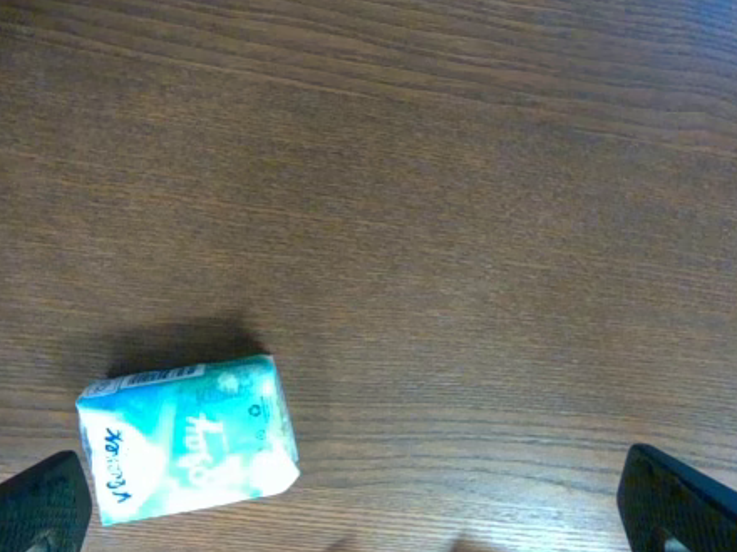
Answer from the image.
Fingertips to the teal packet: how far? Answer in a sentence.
Measured at the fingertips, my distance to the teal packet is 12.5 centimetres.

